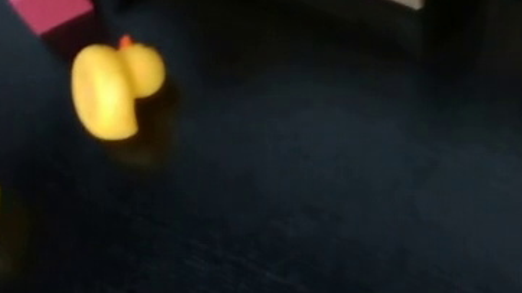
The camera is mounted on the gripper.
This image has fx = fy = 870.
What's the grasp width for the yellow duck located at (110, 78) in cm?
About 3.6cm
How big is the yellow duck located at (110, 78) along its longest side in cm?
About 5.1cm
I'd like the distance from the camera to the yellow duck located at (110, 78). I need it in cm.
About 44.9cm
